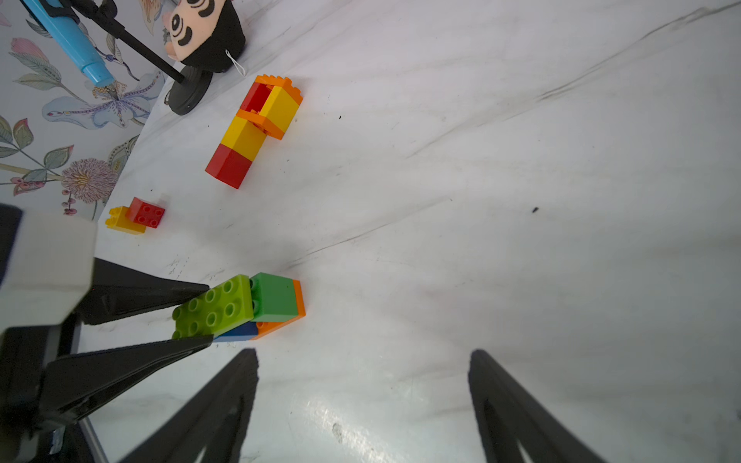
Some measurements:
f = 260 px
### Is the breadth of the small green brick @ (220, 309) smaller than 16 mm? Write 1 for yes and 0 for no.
0

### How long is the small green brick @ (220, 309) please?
58 mm

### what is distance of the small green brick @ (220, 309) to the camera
178 mm

